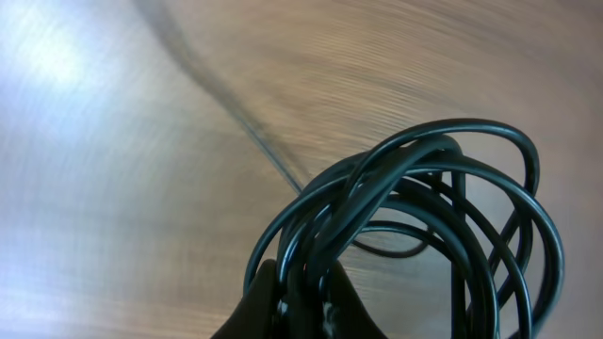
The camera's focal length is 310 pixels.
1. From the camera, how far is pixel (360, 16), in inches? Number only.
8.2
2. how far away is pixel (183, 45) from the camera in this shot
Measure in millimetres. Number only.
189
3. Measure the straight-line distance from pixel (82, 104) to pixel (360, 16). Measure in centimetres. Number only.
18.6
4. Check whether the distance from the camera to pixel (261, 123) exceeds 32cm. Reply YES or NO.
NO.
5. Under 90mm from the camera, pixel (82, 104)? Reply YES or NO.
NO.
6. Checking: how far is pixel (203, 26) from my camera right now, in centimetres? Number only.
19.0
